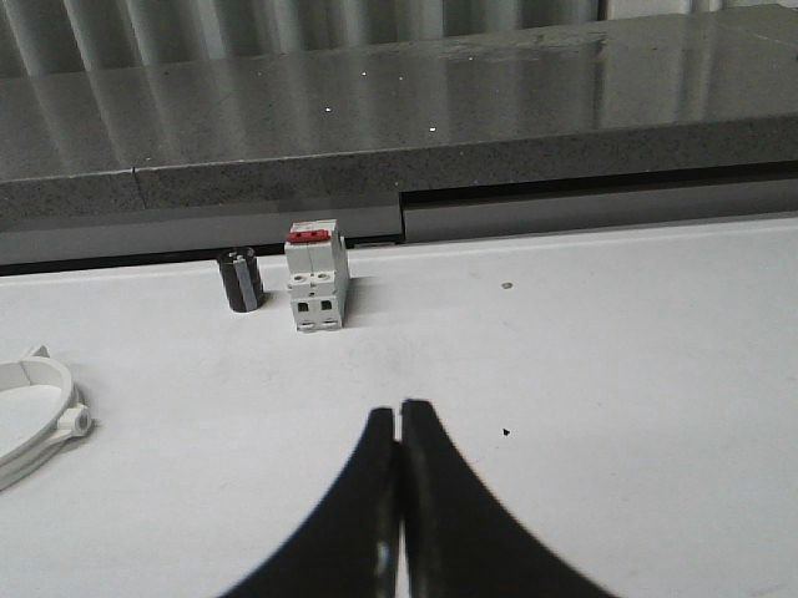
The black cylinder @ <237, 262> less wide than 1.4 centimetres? nope
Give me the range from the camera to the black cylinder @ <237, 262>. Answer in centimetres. 48.1 centimetres
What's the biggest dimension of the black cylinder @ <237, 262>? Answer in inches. 2.1 inches
